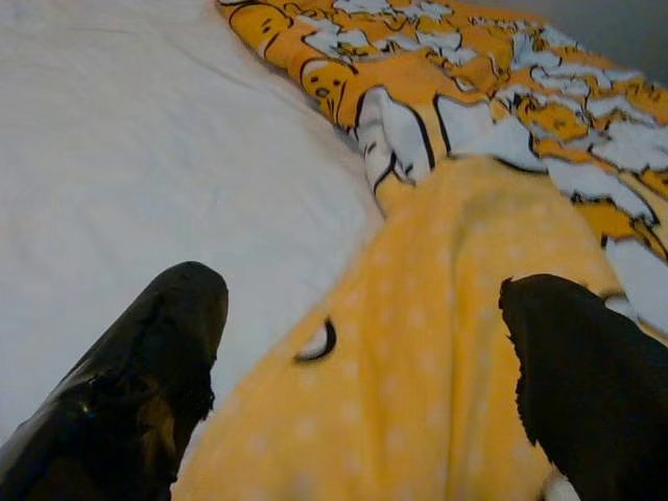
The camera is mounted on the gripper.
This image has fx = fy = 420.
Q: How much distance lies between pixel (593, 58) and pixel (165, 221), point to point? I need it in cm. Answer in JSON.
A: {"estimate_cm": 98.6}
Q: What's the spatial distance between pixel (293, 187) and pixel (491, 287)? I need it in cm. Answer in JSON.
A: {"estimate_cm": 20.5}
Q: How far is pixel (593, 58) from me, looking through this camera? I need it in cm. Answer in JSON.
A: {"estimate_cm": 91.6}
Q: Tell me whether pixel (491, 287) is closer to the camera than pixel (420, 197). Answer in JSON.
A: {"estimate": true}
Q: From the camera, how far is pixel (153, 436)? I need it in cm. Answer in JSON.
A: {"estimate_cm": 6.5}
